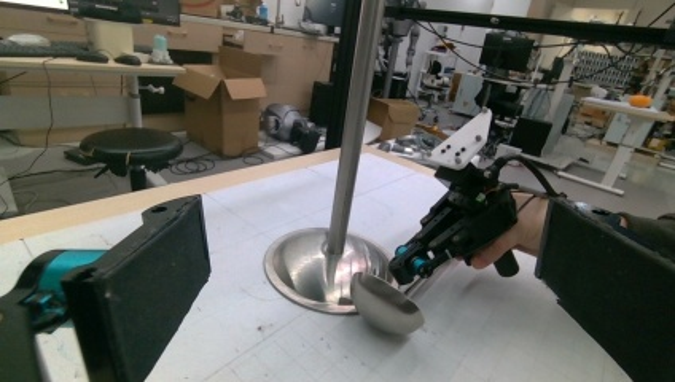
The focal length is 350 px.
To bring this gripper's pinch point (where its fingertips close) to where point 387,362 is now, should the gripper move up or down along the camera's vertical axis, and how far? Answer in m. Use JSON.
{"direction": "down", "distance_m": 0.131}

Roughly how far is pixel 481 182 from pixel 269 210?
28.0cm

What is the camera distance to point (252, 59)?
7.835 feet

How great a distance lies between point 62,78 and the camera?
1.722m

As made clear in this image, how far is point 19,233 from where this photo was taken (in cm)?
35.8

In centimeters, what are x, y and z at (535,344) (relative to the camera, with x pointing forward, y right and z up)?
(32.2, 18.6, -14.4)

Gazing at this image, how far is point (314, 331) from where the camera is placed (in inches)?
11.66

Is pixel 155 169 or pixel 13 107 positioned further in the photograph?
pixel 13 107

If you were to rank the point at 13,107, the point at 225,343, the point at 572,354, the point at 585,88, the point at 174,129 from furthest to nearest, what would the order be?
the point at 585,88
the point at 174,129
the point at 13,107
the point at 572,354
the point at 225,343

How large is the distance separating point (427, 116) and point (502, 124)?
0.809m

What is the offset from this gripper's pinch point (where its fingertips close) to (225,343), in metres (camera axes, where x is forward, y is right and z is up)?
(0.160, -0.099, -0.113)

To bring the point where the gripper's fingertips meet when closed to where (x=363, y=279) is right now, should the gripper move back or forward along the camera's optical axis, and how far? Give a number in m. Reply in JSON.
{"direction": "forward", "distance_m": 0.185}

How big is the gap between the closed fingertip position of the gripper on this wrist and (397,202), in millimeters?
463

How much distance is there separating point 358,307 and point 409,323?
4.4 centimetres

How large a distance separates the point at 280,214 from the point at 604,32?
1.039m

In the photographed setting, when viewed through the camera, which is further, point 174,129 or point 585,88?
point 585,88

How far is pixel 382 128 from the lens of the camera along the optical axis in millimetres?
2972

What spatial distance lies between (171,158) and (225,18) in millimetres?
1796

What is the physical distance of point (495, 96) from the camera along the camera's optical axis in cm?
363.0

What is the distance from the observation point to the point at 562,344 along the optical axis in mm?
328

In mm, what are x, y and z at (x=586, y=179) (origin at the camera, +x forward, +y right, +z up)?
(3196, 2319, 114)

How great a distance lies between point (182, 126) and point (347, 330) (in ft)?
8.462

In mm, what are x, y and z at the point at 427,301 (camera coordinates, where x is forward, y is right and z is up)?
(354, 92, -113)

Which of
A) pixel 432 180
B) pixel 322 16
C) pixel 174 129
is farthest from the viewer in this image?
pixel 322 16

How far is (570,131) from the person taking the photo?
13.126 feet

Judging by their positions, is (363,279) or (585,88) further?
(585,88)

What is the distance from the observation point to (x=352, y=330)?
0.997 ft
